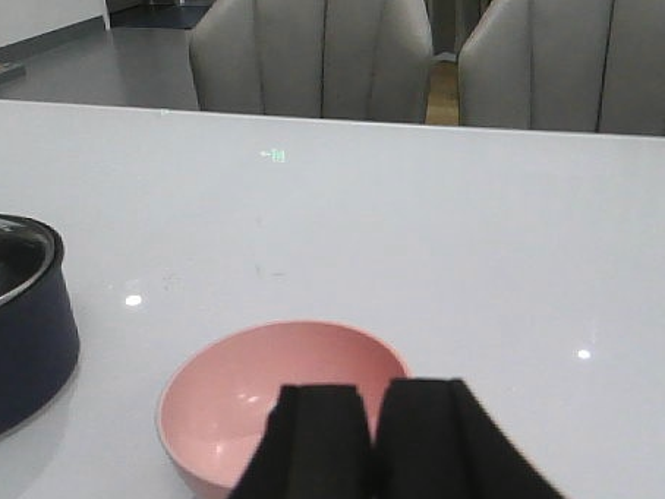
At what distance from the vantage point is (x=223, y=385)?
0.42m

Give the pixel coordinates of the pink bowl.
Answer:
(265,395)

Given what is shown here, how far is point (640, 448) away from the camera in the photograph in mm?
413

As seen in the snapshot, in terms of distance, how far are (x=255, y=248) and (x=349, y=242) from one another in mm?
85

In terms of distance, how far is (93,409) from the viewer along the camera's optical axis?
468mm

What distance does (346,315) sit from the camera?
0.55m

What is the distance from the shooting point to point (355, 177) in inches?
30.94

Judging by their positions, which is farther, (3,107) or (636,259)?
(3,107)

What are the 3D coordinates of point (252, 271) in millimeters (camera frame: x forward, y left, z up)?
(614, 68, -19)

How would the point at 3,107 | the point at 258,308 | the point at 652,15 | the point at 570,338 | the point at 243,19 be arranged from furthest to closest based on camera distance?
the point at 243,19
the point at 652,15
the point at 3,107
the point at 258,308
the point at 570,338

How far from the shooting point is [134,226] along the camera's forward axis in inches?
27.71

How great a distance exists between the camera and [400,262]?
2.030 ft

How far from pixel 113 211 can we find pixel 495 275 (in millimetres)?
389

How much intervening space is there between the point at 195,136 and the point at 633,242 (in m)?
0.55

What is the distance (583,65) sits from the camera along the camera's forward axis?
4.072 feet

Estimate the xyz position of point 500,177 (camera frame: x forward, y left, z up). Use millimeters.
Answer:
(768, -180, 77)

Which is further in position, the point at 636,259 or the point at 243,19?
the point at 243,19

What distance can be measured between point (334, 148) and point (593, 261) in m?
0.37
